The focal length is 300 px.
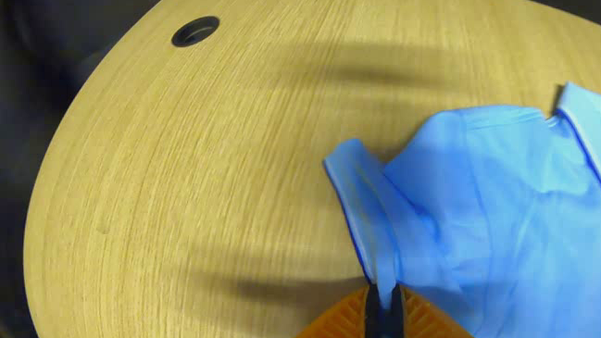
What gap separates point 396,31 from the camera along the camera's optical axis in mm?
251

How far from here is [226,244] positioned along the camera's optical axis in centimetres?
19.1

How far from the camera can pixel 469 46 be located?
22.6 centimetres

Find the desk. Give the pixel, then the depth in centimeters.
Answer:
[181, 199], 21.2 centimeters

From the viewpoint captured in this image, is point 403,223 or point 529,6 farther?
point 529,6

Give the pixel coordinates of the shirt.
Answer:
(533,225)

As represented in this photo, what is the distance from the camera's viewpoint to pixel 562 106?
0.16 metres

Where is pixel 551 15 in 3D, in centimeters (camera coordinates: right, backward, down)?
(30.1, -22.8, -23.5)

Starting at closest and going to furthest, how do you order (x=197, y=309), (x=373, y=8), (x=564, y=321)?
(x=564, y=321) → (x=197, y=309) → (x=373, y=8)

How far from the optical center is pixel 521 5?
24.2cm

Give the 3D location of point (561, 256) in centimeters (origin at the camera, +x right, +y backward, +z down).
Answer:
(15.7, -12.3, 6.6)

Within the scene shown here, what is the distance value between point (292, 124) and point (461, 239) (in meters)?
0.15

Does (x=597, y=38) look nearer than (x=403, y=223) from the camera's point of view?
No

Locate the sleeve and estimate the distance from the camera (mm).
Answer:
(371, 217), 159 mm

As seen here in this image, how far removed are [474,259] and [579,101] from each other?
0.18 metres

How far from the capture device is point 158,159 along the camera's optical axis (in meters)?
0.23

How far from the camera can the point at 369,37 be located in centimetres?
25.3

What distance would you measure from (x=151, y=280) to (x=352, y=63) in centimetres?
25.7

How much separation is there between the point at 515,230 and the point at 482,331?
0.241ft

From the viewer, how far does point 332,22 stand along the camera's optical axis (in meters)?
0.27
